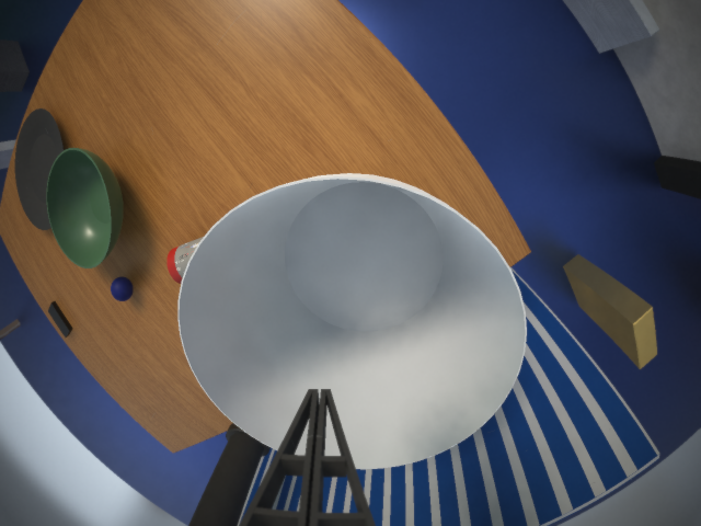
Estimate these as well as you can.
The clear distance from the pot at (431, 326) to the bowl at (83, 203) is 21.6cm.
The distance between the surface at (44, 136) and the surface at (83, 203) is 18.9cm.
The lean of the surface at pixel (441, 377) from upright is 5 degrees.
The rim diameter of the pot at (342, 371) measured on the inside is 23.0cm.
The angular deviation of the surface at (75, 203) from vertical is 46 degrees.
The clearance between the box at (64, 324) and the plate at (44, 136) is 18.1cm.
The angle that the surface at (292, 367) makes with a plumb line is 6 degrees.
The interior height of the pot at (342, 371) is 19.1cm.
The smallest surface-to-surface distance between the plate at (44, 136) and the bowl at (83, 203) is 1.9cm.
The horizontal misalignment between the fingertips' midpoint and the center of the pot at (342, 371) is 5.1cm.
